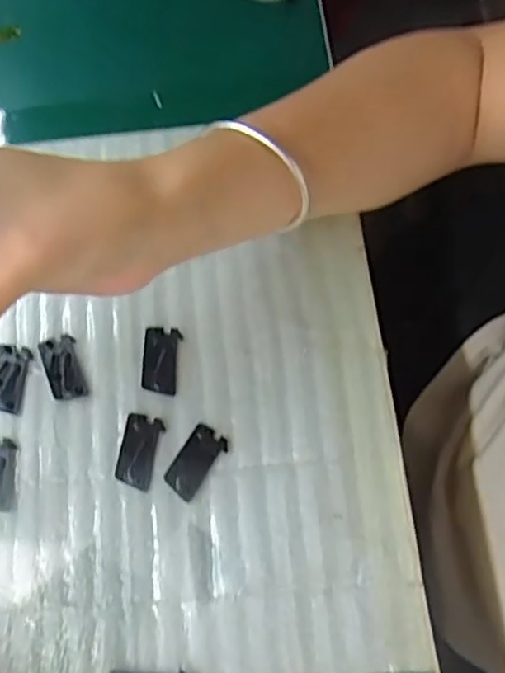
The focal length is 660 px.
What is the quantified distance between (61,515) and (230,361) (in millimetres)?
106

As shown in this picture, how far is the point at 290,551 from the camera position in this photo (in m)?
0.288

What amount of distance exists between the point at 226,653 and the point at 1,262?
0.187m

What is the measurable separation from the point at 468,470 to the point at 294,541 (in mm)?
157

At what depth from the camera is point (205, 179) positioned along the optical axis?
0.247 meters

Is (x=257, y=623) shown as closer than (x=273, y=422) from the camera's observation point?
Yes

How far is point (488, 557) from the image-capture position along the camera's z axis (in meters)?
0.387

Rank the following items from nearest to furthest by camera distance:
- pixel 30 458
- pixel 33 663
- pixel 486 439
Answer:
pixel 33 663
pixel 30 458
pixel 486 439

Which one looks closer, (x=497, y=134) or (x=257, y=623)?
(x=257, y=623)

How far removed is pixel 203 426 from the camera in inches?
12.07

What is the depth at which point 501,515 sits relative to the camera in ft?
1.250

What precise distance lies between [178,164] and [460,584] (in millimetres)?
304

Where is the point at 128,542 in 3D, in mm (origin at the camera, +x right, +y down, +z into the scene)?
(-56, 92, 287)

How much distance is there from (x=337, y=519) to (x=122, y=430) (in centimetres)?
10.4

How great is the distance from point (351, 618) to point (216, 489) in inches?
3.06

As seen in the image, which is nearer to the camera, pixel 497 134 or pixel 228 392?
pixel 228 392

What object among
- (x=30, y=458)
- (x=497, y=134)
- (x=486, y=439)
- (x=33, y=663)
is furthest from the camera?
(x=486, y=439)

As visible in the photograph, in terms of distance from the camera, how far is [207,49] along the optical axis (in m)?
0.374

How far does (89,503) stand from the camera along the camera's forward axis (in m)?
0.292

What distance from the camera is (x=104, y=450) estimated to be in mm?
300

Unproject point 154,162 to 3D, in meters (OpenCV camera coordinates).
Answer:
(-0.037, -0.064, 0.243)

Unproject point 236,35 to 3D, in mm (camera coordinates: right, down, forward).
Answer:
(-11, -168, 378)

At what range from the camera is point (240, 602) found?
10.99 inches
